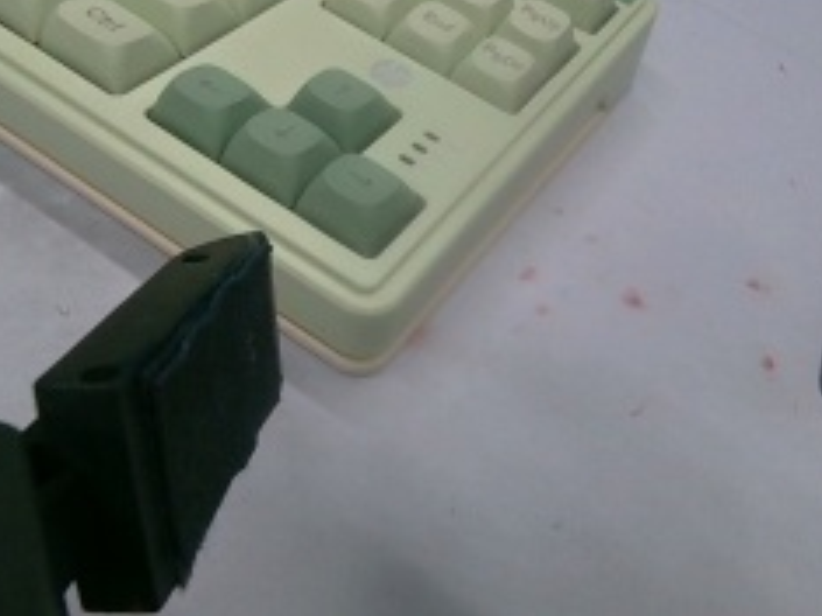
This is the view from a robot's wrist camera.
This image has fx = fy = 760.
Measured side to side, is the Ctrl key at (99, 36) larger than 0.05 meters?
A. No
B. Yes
A
